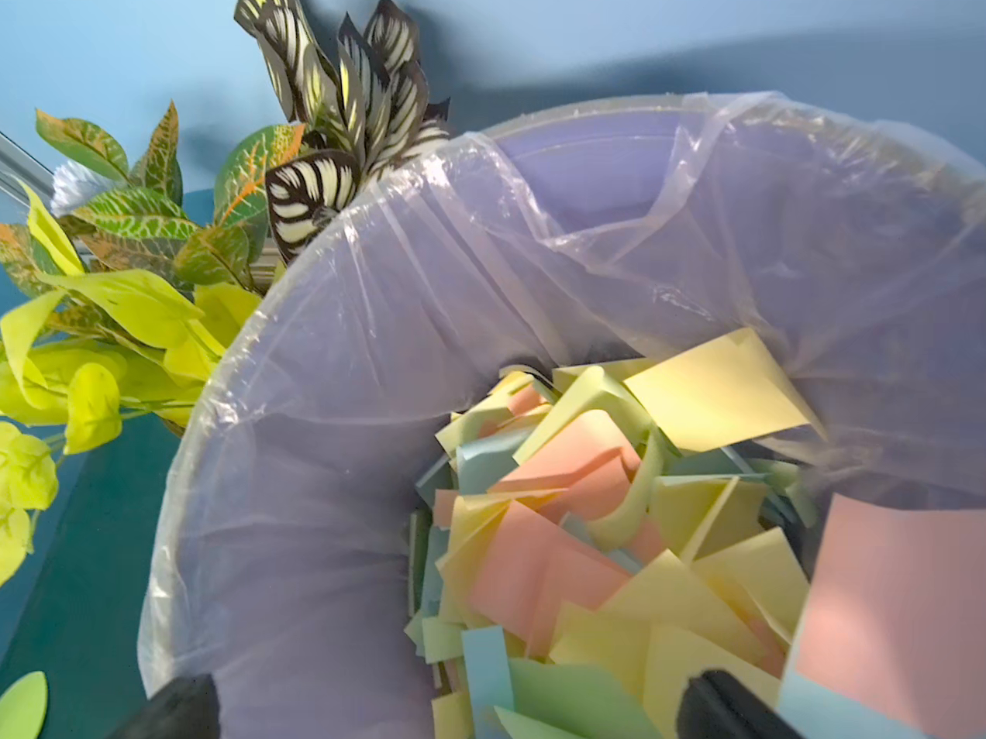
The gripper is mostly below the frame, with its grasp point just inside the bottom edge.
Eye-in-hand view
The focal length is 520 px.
what correction lines the end effector up with the purple bin at (339, 380)? horizontal and vertical
Answer in cm. Reply in plain English.
Needs 4cm to the left and 1cm up to point at the purple bin at (339, 380).
What forward distance along the tool axis separates the fingertips from the pink sticky note at (983, 644) in cm? Reply in plain English.
Close to 2cm.
What distance separates the purple bin at (339, 380) from the camera in cm? Reply in plain English.
Looks like 22cm.
